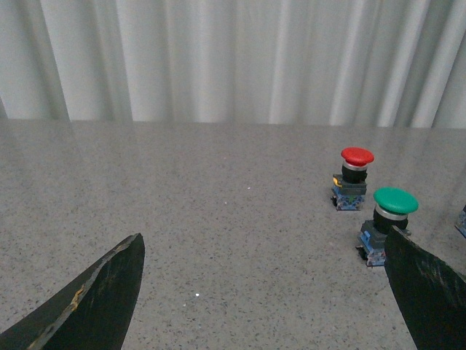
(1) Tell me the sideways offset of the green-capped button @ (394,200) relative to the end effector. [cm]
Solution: right by 14.5 centimeters
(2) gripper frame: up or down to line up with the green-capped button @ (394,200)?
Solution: down
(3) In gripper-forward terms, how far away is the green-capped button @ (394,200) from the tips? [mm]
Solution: 150 millimeters
